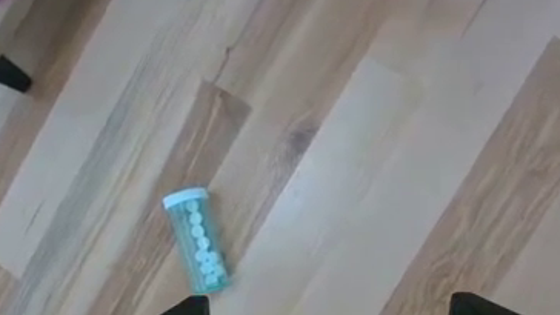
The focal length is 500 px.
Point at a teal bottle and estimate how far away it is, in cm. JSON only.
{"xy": [196, 242], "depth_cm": 30.5}
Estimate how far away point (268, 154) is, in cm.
31.1
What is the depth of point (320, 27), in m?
0.31
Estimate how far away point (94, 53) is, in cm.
34.4
